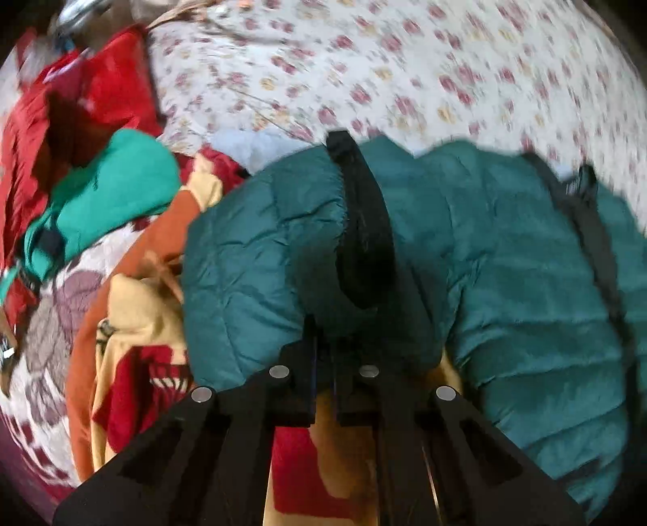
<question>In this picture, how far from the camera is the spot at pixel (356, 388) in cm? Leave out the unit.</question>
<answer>7</answer>
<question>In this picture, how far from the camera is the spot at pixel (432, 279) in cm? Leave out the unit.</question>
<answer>13</answer>
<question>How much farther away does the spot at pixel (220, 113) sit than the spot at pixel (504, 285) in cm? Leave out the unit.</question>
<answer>17</answer>
